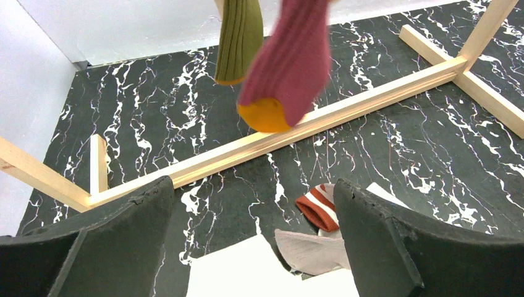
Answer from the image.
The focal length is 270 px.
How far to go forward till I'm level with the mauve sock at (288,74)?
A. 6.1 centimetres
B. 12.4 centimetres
B.
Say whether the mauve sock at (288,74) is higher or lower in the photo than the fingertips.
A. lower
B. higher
B.
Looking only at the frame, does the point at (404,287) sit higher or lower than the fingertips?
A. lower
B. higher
A.
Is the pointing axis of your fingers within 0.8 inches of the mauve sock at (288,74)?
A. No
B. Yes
A.
